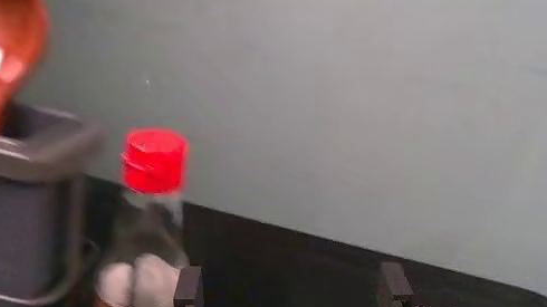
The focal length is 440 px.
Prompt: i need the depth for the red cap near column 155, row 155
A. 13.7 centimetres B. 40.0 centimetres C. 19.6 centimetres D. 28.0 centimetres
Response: C.

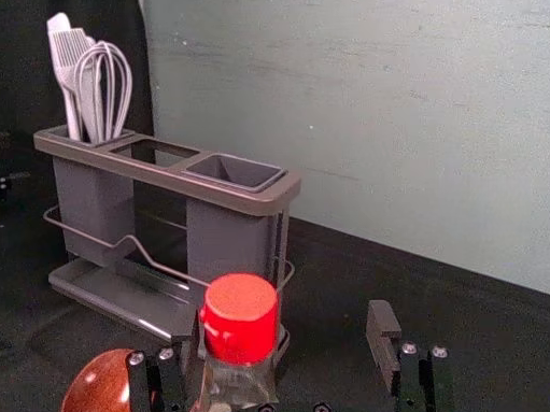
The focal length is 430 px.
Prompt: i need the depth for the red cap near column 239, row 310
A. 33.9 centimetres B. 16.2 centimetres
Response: B.

